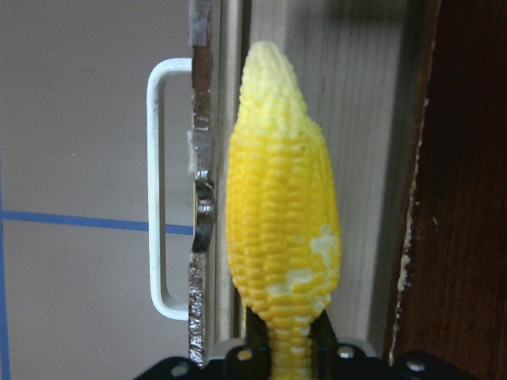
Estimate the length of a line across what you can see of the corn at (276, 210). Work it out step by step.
Actual size ~ 4.0 cm
Endpoints: (226, 215), (335, 205)
Apparent size = sqrt((335 - 226)**2 + (215 - 205)**2) = 109 px
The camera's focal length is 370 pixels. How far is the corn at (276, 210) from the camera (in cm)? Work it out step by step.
Depth = focal length * actual size / apparent size = 370 * 4.0 / 109 = 13.6 cm
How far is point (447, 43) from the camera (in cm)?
16.0
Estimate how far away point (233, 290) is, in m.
0.242
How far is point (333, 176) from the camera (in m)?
0.260
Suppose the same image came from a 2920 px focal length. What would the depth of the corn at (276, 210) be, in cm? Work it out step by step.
Depth = focal length * actual size / apparent size = 2920 * 4.0 / 109 = 107.2 cm
